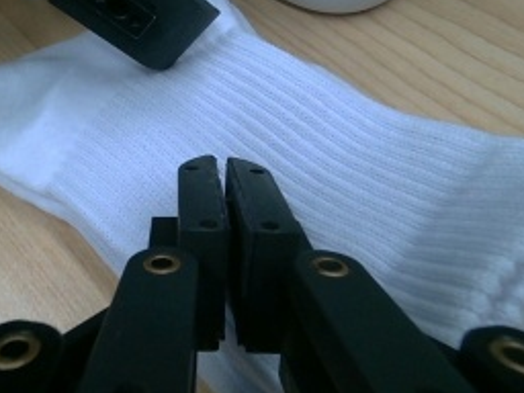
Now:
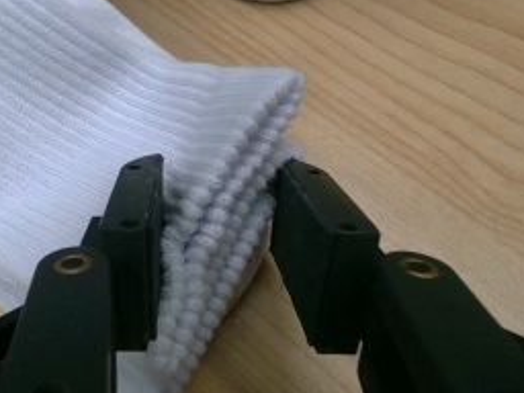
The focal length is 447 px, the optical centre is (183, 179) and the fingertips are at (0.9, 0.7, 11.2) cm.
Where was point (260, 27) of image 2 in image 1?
[323, 39]
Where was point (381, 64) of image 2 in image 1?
[448, 81]
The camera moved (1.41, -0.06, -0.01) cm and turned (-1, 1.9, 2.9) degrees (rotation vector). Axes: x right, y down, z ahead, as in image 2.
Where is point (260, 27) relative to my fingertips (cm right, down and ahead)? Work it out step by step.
Match in image 1: (323, 39)
Lens distortion: small
Without the rotation = (323, 39) rotated by (1, -1.9, -2.9) degrees = (300, 25)
Parallax in x = 300 - 260 = 40 px
Pixels from centre = 300 - 183 = 117 px
Depth = (focal length × move right - pixels from centre × move ahead) / parallax = (447 × 1.41 - 117 × (-0.01)) / 40 = (630.27 - (-1.17)) / 40 = 631.44 / 40 = 15.8 cm
Right of the camera = (x - centre x) × depth / focal length = (260 - 183) × 15.8 / 447 = 2.7 cm
Down from the camera = (y - centre y) × depth / focal length = (27 - 179) × 15.8 / 447 = -5.4 cm
From the fingertips = (right, down, depth) - fingertips = (2.7, -5.4, 15.8) - (0.9, 0.7, 11.2) = (1.8, -6.1, 4.6) cm
Between the fingers? no
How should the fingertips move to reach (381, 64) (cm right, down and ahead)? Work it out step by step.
Match in image 1: (448, 81)
Lens distortion: small
Without the rotation = (448, 81) rotated by (1, -1.9, -2.9) degrees = (424, 62)
Parallax in x = 424 - 381 = 43 px
Pixels from centre = 424 - 183 = 241 px
Depth = (focal length × move right - pixels from centre × move ahead) / parallax = (447 × 1.41 - 241 × (-0.01)) / 43 = (630.27 - (-2.41)) / 43 = 632.68 / 43 = 14.7 cm
Right of the camera = (x - centre x) × depth / focal length = (381 - 183) × 14.7 / 447 = 6.5 cm
Down from the camera = (y - centre y) × depth / focal length = (64 - 179) × 14.7 / 447 = -3.8 cm
From the fingertips = (right, down, depth) - fingertips = (6.5, -3.8, 14.7) - (0.9, 0.7, 11.2) = (5.6, -4.5, 3.5) cm
Between the fingers? no
